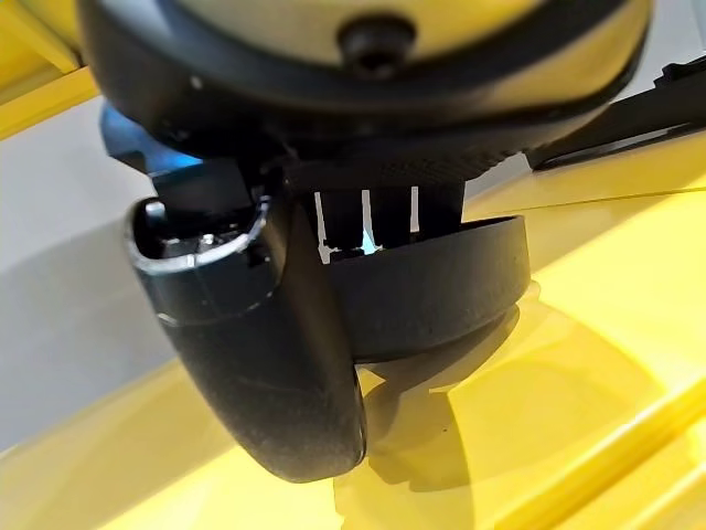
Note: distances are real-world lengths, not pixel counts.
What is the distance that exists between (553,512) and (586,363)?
0.05m

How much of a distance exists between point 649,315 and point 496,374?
0.175 ft

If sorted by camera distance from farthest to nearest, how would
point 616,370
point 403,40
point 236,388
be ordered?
point 616,370, point 236,388, point 403,40

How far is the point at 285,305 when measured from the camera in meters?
0.07

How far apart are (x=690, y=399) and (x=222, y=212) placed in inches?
4.69

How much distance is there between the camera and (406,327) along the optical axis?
0.288ft

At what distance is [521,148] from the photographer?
0.209 feet

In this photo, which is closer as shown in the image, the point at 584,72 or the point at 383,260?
the point at 584,72

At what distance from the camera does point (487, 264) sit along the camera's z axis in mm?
93

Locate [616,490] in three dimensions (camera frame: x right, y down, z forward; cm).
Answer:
(6.1, 5.0, 7.7)

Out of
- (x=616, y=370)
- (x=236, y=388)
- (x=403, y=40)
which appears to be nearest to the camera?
(x=403, y=40)

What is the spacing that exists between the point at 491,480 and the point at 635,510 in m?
0.03

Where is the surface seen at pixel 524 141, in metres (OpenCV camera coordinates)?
(0.031, -0.024, 0.061)

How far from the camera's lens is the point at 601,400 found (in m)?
0.09

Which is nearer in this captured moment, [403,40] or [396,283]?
[403,40]

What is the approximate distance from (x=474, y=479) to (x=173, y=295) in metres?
0.09

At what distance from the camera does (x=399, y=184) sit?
8.1 centimetres

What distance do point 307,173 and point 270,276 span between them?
0.02 metres

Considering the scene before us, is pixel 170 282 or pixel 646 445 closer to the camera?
pixel 170 282

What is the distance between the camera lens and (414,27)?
4.8 cm

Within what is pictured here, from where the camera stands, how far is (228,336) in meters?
0.06

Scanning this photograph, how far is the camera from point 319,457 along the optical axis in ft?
0.26

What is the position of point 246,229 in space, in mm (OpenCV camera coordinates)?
(-20, -9, 61)
